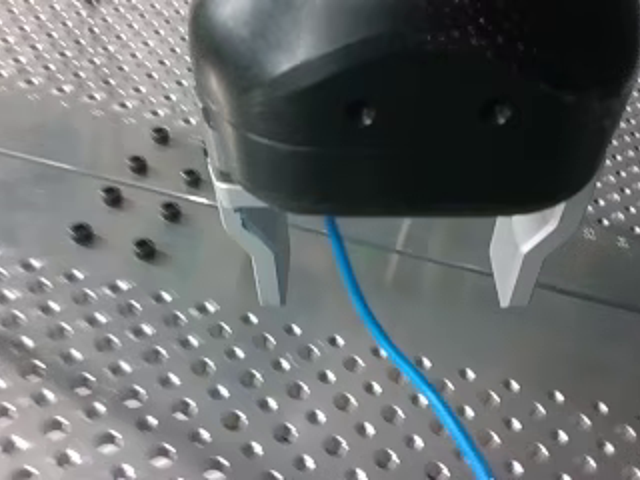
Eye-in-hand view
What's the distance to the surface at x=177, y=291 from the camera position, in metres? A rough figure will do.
0.28 m
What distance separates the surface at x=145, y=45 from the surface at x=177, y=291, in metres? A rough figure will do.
0.24 m
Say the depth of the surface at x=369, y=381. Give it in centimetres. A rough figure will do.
25 cm
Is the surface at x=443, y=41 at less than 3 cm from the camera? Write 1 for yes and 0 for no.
0
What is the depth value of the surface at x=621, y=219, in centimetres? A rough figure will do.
37 cm
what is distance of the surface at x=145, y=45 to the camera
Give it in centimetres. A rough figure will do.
44 cm
